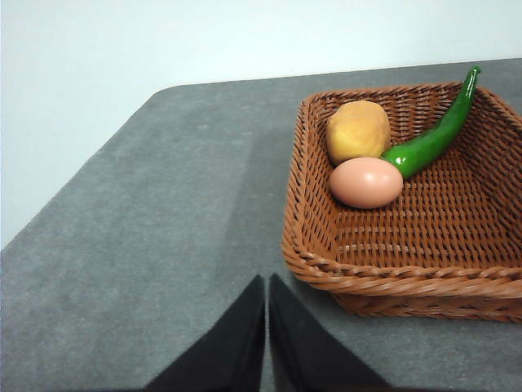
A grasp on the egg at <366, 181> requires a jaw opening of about 4.2 cm.
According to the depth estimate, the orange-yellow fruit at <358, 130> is 33.9 cm from the camera.
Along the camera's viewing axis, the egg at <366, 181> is 29.8 cm out.
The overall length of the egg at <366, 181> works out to 5.9 cm.
